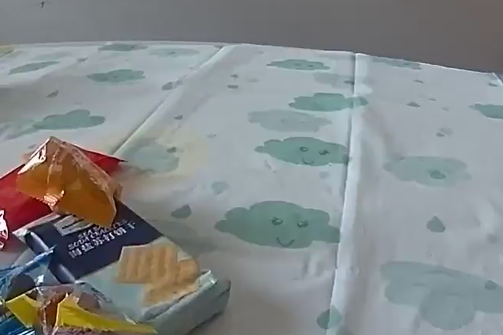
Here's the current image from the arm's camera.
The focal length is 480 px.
With x increasing rightward, is the step dx from the image centre to the orange packet at (58, 173) positive?
1) no
2) yes
Answer: 1) no
If the picture stays fixed, which way must the frame move to put the orange packet at (58, 173) in the centre, left or right?
1) left
2) right
Answer: 1) left
